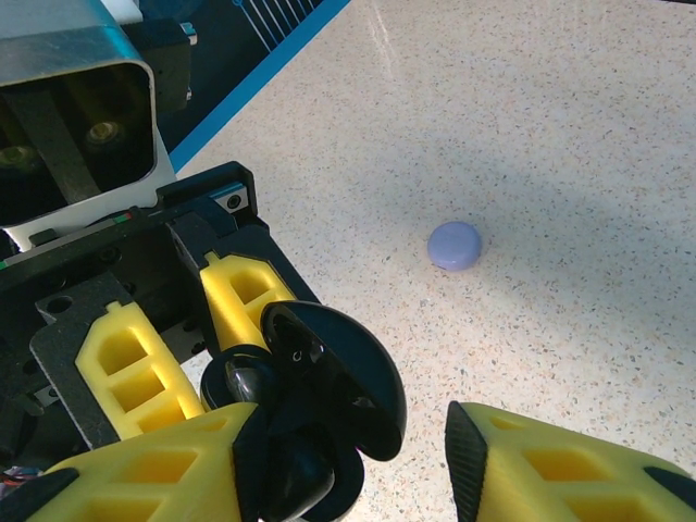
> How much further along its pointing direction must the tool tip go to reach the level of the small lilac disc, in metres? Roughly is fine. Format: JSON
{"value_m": 0.29}
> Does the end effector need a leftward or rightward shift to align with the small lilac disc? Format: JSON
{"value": "right"}
